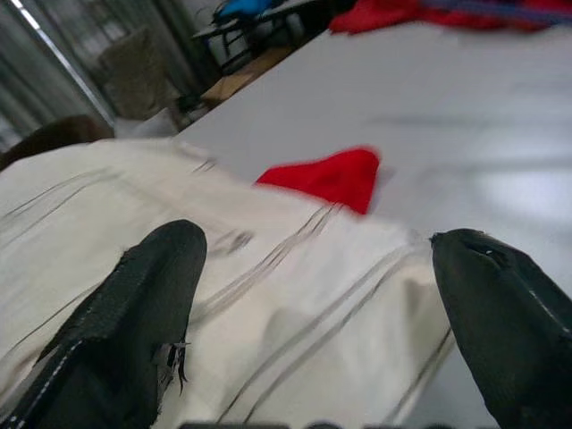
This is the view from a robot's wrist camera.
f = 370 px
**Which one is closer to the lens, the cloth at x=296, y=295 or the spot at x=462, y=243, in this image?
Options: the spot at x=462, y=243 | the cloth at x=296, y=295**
the spot at x=462, y=243

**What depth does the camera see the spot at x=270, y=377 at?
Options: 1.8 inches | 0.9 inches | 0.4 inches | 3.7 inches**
3.7 inches

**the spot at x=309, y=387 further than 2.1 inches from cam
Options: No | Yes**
Yes

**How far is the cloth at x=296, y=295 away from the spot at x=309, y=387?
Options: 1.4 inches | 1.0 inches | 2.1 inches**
1.4 inches

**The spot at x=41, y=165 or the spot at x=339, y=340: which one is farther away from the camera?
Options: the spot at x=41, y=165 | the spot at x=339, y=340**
the spot at x=41, y=165

